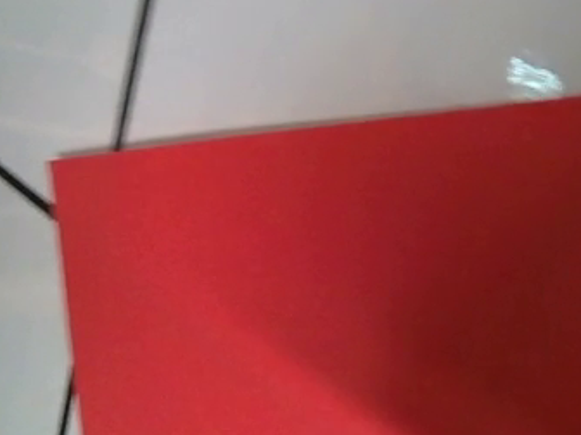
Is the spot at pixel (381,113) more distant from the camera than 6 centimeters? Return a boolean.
True
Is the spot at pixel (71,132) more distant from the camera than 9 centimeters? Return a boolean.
True
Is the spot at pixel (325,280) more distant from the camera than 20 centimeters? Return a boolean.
False
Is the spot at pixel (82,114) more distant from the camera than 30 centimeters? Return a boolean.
False
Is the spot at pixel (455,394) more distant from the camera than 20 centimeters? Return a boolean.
False
